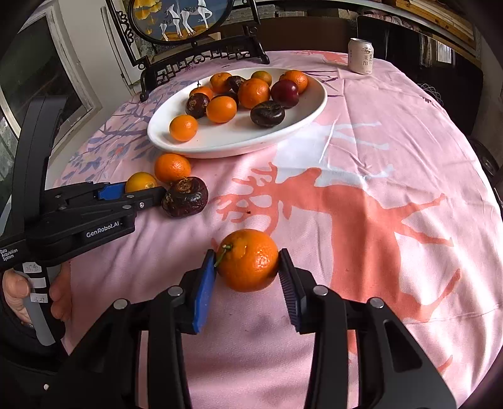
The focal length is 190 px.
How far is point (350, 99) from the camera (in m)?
0.239
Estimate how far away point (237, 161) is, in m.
0.195
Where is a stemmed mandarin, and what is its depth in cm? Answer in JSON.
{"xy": [248, 260], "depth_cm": 10.4}
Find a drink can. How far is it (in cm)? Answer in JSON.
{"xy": [361, 57], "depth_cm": 28.5}
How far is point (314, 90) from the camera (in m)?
0.223
